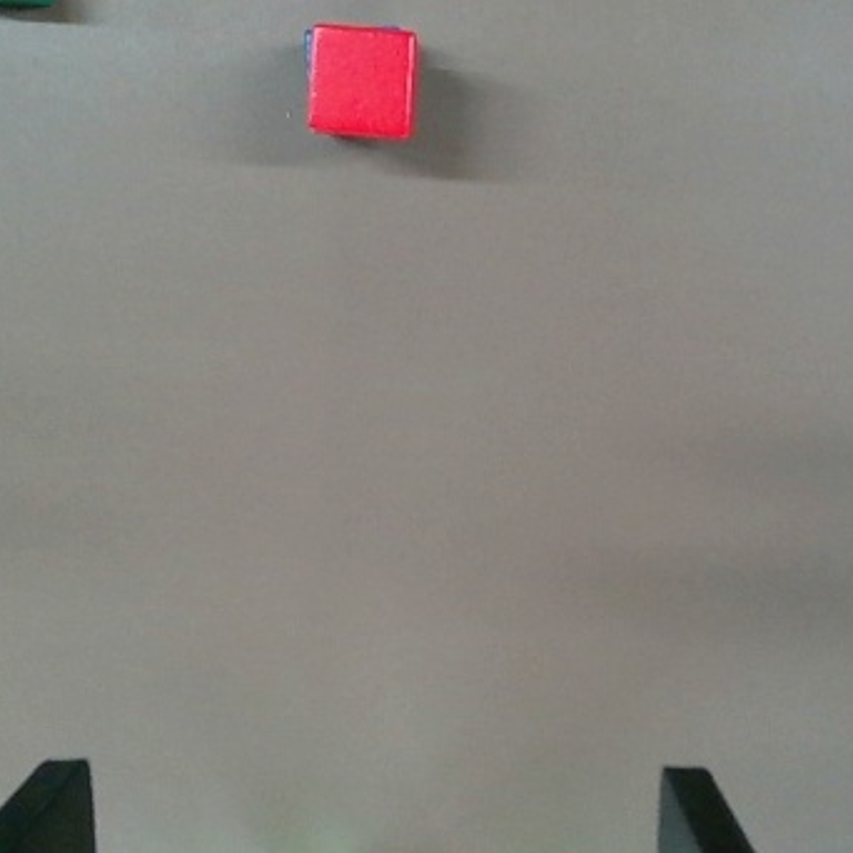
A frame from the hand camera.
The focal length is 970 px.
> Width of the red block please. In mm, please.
The red block measures 50 mm across.
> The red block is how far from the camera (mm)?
Along the camera's viewing axis, the red block is 456 mm out.
